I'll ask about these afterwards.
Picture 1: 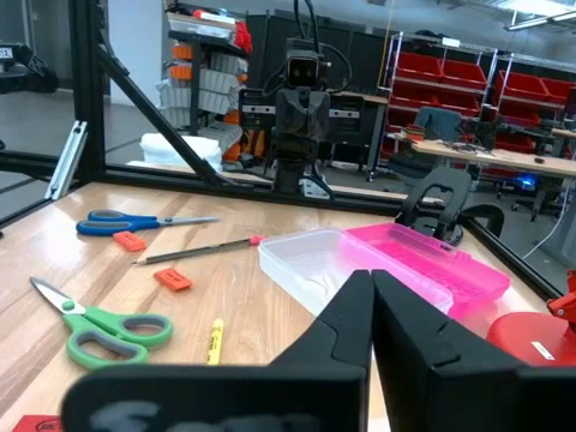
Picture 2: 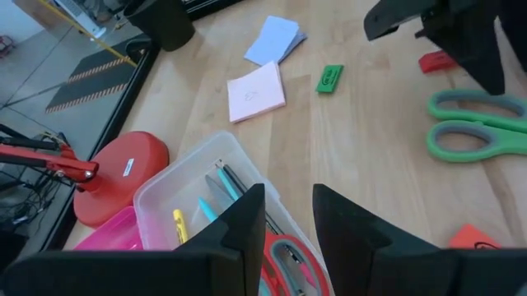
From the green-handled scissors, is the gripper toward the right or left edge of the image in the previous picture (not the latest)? right
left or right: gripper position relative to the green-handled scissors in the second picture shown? left
